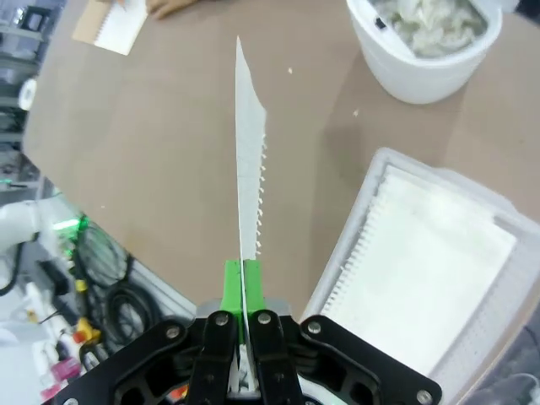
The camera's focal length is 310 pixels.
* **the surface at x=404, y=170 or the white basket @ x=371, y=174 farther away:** The white basket @ x=371, y=174.
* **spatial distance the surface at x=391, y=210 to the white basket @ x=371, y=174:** 5.1 centimetres.
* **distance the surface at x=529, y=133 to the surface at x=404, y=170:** 18.4 centimetres.
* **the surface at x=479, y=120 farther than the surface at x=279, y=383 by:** 21.8 centimetres.
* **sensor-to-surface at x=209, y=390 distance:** 7.1 centimetres.
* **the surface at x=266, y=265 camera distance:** 41.6 centimetres.
